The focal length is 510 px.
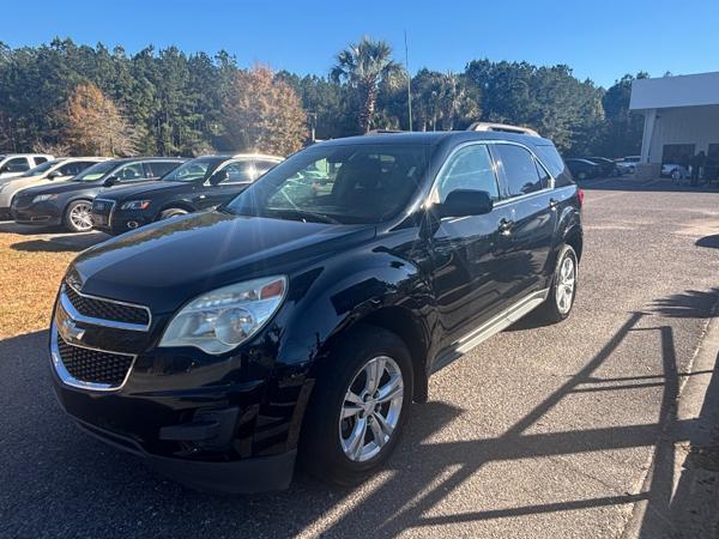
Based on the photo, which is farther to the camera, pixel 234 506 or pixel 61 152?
pixel 61 152

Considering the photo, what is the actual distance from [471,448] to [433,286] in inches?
39.9

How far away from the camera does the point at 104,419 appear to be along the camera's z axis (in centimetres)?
234

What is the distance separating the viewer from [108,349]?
235 centimetres

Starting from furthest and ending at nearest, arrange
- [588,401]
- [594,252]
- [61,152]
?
[61,152], [594,252], [588,401]

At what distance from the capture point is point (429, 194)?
10.8 ft

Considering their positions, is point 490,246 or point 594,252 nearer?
point 490,246

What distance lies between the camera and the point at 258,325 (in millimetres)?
2275

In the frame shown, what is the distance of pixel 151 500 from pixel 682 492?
9.11 feet

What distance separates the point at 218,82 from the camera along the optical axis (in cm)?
7934

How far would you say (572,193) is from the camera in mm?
5438

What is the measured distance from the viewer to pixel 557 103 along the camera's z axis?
7366cm

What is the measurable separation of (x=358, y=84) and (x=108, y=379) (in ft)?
122

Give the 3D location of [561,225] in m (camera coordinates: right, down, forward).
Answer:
(1.99, -0.43, 5.02)

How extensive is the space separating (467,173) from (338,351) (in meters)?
1.92

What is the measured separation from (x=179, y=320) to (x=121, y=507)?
109 centimetres

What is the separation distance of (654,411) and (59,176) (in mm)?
14838

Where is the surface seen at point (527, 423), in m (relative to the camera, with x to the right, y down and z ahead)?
(1.12, 1.02, 3.40)

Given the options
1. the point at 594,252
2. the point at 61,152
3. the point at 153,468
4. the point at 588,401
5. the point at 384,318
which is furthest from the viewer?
the point at 61,152

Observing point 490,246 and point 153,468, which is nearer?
point 153,468

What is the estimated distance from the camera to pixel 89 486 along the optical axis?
2.72 metres

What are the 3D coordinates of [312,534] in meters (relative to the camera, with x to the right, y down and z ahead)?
(-0.22, 1.24, 2.40)

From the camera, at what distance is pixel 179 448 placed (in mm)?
2207
